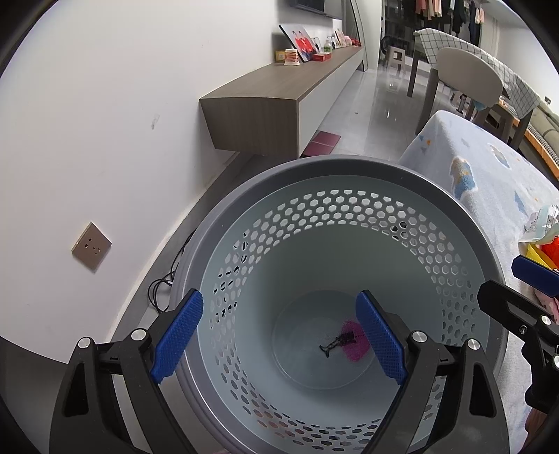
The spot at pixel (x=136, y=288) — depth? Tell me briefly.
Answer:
The spot at pixel (x=136, y=288) sits 20.4 inches from the camera.
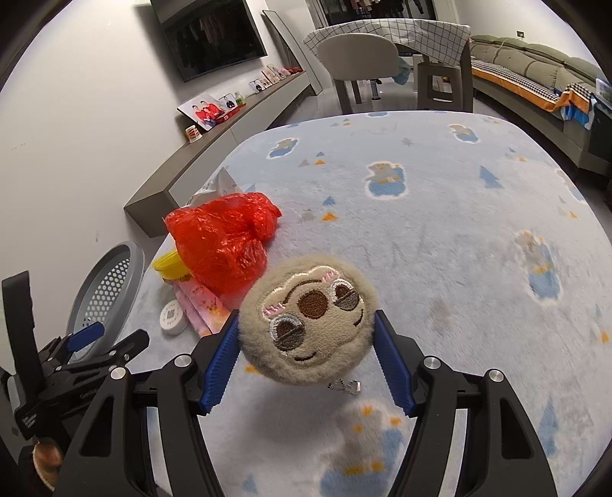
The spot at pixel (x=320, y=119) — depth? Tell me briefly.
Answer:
The spot at pixel (x=320, y=119) sits 19.0 inches from the camera.
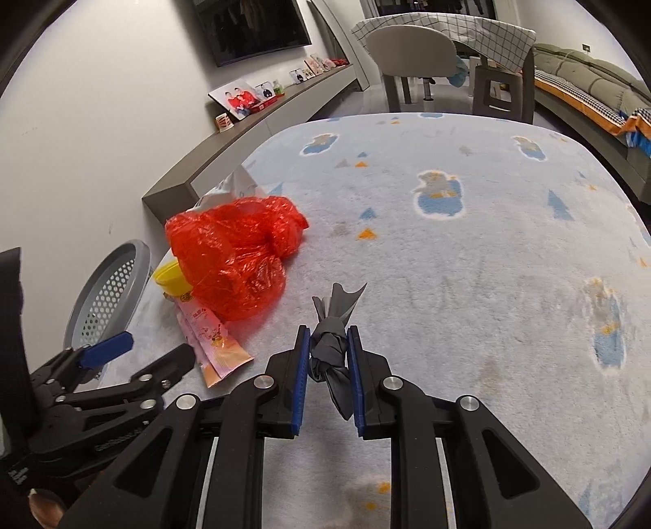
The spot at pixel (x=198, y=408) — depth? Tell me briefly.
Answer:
The spot at pixel (x=198, y=408) sits 2.4 inches from the camera.
